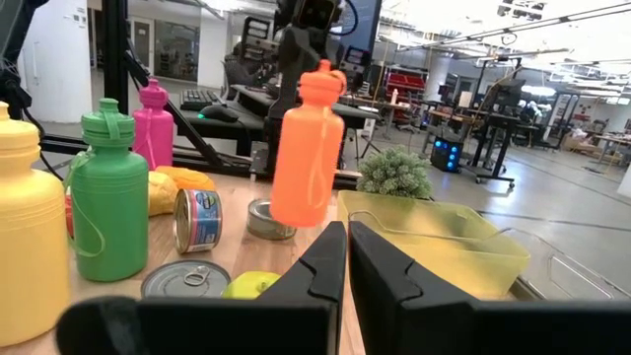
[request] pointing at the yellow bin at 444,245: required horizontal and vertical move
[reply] right 6.2in and down 6.8in
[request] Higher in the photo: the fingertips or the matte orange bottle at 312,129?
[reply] the matte orange bottle at 312,129
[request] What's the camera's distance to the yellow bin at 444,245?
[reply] approx. 16.5in
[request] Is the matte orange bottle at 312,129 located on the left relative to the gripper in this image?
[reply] yes
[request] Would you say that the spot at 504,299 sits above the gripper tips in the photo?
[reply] no
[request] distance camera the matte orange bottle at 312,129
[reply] approx. 14.2in
